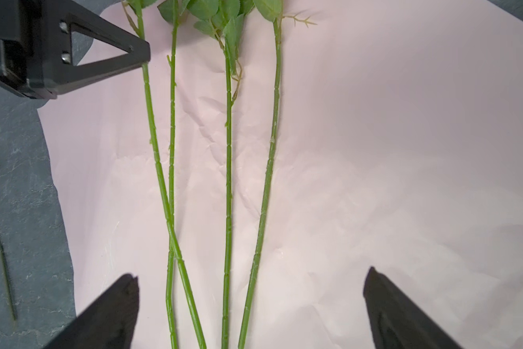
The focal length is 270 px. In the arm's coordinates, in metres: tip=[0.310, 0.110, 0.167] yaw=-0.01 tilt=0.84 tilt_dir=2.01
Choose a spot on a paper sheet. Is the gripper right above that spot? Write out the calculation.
Paper sheet: at (451, 170)
Where the gripper would land: (327, 245)
Error right in the picture ≈ 0.096 m
Error up in the picture ≈ 0.053 m
Picture right, in the arm's axes = (cos(yaw), sin(yaw)) = (cos(-0.01), sin(-0.01)) = (1.000, -0.010)
Picture up, in the arm's axes = (-sin(yaw), cos(yaw)) = (0.010, 1.000)
Move = error right × picture right + error up × picture up = 0.096 × (1.000, -0.010) + 0.053 × (0.010, 1.000) = (0.097, 0.052) m
Goal = tip + move = (0.310, 0.110) + (0.097, 0.052) = (0.407, 0.162) m
Distance to move = √(0.097² + 0.052²) = 0.110 m
Lined up (within 0.02 m)? 0.110 ≥ 0.02, so no
